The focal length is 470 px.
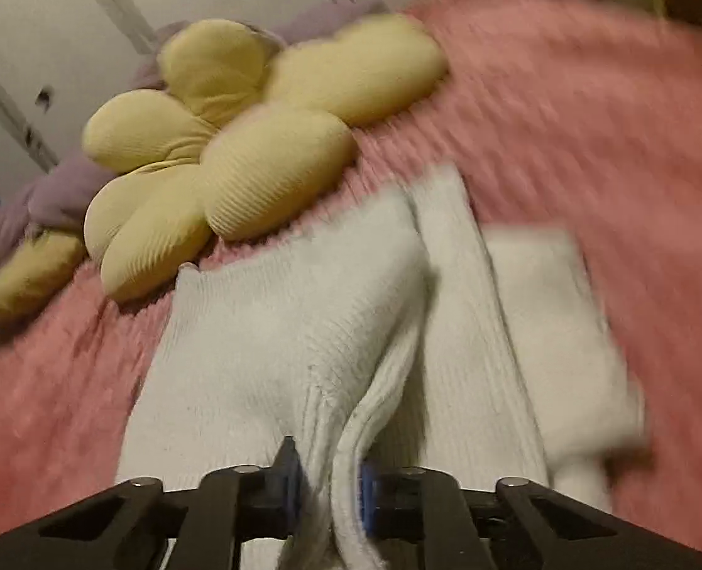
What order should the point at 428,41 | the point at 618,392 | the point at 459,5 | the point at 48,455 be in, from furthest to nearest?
the point at 459,5 > the point at 428,41 > the point at 48,455 > the point at 618,392

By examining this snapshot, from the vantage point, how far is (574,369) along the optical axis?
0.13m

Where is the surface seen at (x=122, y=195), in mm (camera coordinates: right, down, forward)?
(-302, -126, 570)

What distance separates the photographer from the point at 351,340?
15.1cm

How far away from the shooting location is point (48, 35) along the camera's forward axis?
5.317 ft

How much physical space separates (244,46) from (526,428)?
0.67m

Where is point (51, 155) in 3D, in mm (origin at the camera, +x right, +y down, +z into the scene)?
(-1492, -701, 1966)

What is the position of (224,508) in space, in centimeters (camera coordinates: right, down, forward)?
(-2.2, 3.9, 7.4)

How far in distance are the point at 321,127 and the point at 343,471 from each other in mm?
331

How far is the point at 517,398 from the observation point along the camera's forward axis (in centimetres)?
13.0

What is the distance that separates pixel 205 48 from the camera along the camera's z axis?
23.37 inches

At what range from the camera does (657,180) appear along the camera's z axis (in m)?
0.20

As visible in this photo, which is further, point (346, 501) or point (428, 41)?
point (428, 41)

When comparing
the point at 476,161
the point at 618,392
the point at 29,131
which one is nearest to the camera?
the point at 618,392

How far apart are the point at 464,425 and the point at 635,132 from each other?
22.1 cm

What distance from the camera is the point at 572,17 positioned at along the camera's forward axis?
43.0 centimetres

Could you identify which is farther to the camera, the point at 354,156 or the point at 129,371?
the point at 354,156

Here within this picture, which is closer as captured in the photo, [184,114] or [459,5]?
[184,114]

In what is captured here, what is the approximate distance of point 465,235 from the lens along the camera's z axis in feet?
0.63

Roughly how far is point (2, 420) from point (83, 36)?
193.6 centimetres

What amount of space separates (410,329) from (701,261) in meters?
0.13

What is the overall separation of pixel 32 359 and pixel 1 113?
204.7 cm

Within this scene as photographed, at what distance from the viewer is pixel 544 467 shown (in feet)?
0.37
